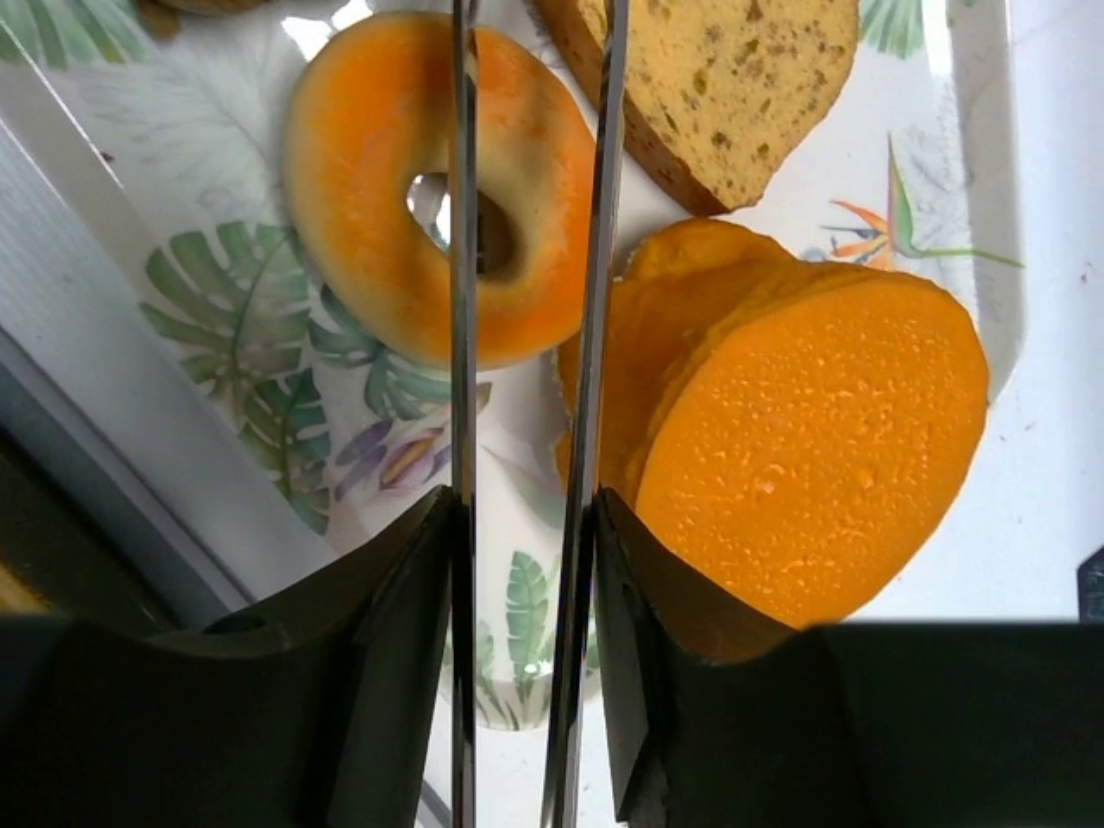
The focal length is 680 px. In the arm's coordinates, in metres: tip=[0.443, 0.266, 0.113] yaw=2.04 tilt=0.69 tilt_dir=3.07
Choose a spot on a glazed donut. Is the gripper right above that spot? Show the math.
Glazed donut: pixel (380, 190)
Where the gripper would land: (431, 398)
Gap right in the picture: about -0.020 m
Gap up in the picture: about 0.065 m
Picture right, in the arm's axes = (cos(yaw), sin(yaw)) = (cos(2.04), sin(2.04)) = (-0.452, 0.892)
Picture up, in the arm's axes = (-sin(yaw), cos(yaw)) = (-0.892, -0.452)
Move = gap right * picture right + gap up * picture up = -0.020 * (-0.452, 0.892) + 0.065 * (-0.892, -0.452) = (-0.049, -0.047) m
New position = tip + move = (0.443, 0.266) + (-0.049, -0.047) = (0.394, 0.219) m
Distance to move = sqrt((-0.049)^2 + (-0.047)^2) = 0.068 m
Lined up (within 0.02 m)? 0.068 >= 0.02, so no
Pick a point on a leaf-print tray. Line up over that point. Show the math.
Leaf-print tray: pixel (225, 311)
Where the gripper would land: (431, 398)
Gap right in the picture: about -0.060 m
Gap up in the picture: about 0.033 m
Picture right, in the arm's axes = (cos(yaw), sin(yaw)) = (cos(2.04), sin(2.04)) = (-0.452, 0.892)
Picture up, in the arm's axes = (-sin(yaw), cos(yaw)) = (-0.892, -0.452)
Move = gap right * picture right + gap up * picture up = -0.060 * (-0.452, 0.892) + 0.033 * (-0.892, -0.452) = (-0.002, -0.068) m
New position = tip + move = (0.443, 0.266) + (-0.002, -0.068) = (0.441, 0.198) m
Distance to move = sqrt((-0.002)^2 + (-0.068)^2) = 0.068 m
Lined up already (within 0.02 m)? 0.068 >= 0.02, so no
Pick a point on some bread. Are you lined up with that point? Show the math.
Bread: pixel (725, 87)
Where the gripper would land: (431, 398)
Gap right in the picture: about 0.086 m
Gap up in the picture: about 0.096 m
Picture right, in the arm's axes = (cos(yaw), sin(yaw)) = (cos(2.04), sin(2.04)) = (-0.452, 0.892)
Picture up, in the arm's axes = (-sin(yaw), cos(yaw)) = (-0.892, -0.452)
Move = gap right * picture right + gap up * picture up = 0.086 * (-0.452, 0.892) + 0.096 * (-0.892, -0.452) = (-0.125, 0.033) m
New position = tip + move = (0.443, 0.266) + (-0.125, 0.033) = (0.318, 0.299) m
Distance to move = sqrt((-0.125)^2 + 0.033^2) = 0.129 m
Lined up (within 0.02 m)? 0.129 >= 0.02, so no
